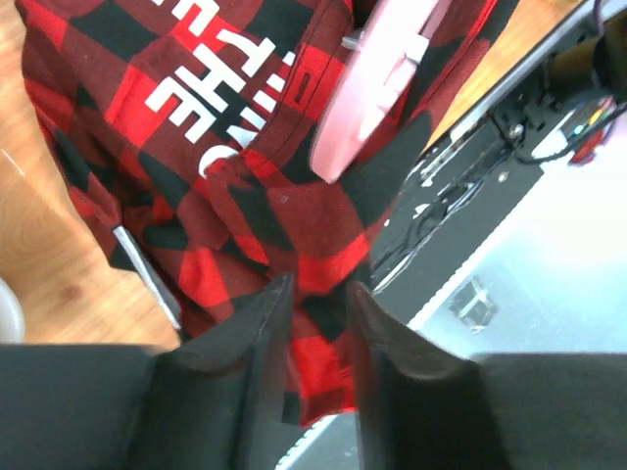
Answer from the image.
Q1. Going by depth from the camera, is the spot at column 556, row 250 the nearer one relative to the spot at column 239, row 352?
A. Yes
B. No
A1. B.

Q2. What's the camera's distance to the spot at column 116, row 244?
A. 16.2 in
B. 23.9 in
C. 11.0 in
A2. C.

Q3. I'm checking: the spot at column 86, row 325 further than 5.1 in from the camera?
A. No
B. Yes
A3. B.

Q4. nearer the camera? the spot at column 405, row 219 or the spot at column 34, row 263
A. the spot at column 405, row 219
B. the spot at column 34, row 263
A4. B.

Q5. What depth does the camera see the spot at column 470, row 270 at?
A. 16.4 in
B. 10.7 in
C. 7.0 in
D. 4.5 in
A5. A.

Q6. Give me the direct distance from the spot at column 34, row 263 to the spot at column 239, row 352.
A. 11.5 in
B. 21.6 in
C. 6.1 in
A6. A.

